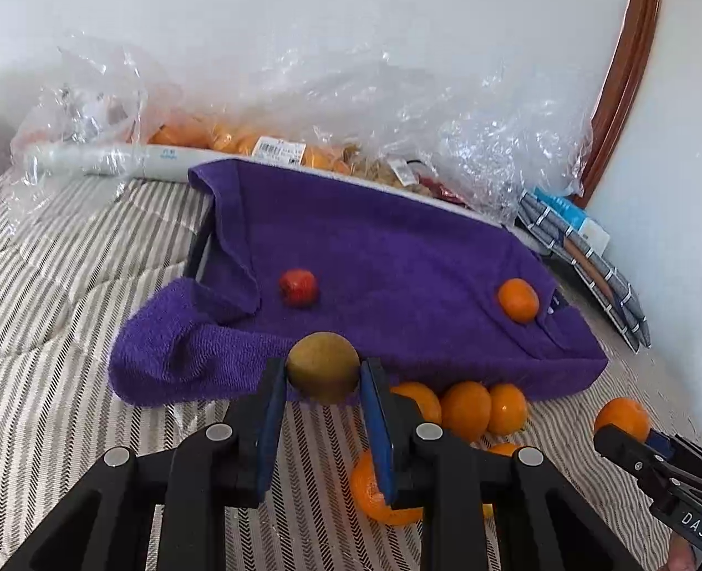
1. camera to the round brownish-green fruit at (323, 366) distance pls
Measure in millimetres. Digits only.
112
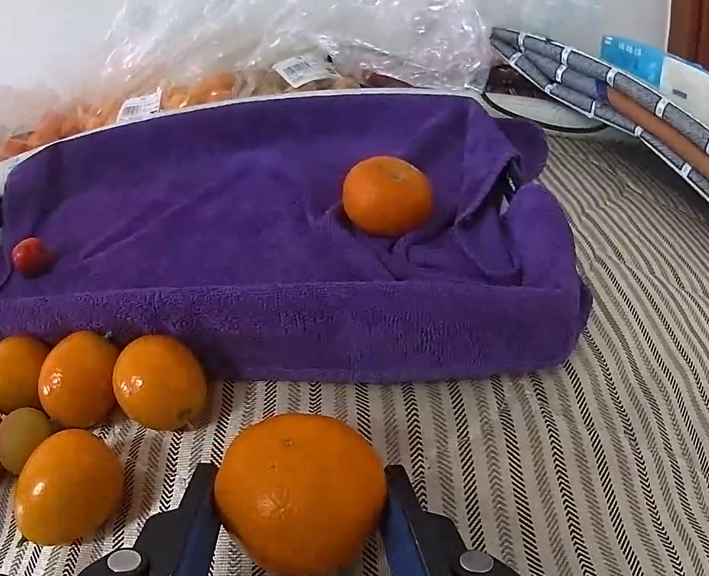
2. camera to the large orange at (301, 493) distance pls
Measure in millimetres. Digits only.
91
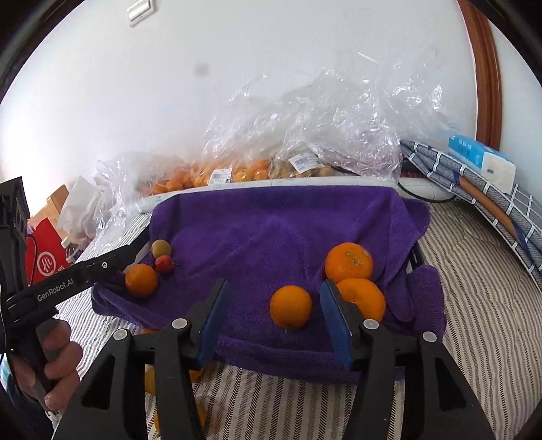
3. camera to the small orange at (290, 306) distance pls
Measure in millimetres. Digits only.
140
